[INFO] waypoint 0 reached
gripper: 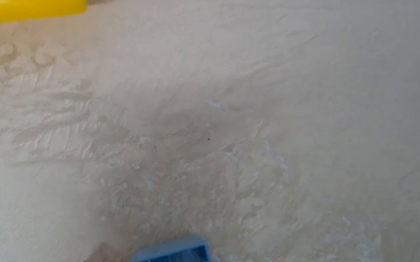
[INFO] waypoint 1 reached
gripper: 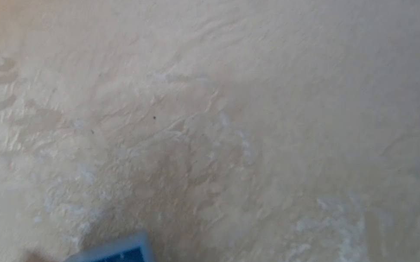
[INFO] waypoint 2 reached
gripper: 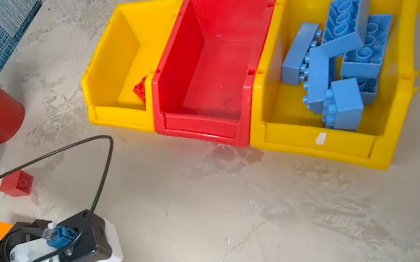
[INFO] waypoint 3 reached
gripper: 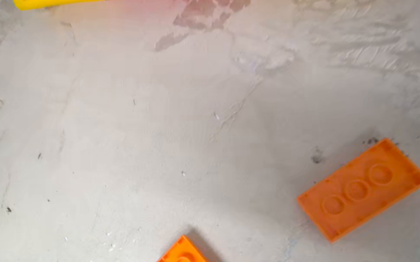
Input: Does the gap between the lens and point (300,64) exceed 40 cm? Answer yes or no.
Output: No.
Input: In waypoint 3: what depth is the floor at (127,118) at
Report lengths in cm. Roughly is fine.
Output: ~27 cm.
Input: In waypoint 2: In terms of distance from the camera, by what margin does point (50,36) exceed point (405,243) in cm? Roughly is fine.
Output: ~32 cm.
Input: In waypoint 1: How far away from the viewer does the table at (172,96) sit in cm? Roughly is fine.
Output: ~12 cm.
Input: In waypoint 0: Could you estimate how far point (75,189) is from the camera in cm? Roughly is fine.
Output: ~13 cm.
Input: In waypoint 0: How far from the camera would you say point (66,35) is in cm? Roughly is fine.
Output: ~15 cm.
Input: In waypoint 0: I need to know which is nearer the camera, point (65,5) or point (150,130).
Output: Point (65,5).
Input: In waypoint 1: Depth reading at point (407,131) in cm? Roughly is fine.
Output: ~14 cm.
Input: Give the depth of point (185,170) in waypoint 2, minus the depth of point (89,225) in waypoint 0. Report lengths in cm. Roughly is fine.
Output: 26 cm.
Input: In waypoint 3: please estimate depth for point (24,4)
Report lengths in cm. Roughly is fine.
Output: ~30 cm.
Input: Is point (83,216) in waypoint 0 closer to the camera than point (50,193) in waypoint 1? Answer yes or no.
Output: No.
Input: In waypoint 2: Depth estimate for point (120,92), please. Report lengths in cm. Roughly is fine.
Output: ~48 cm.
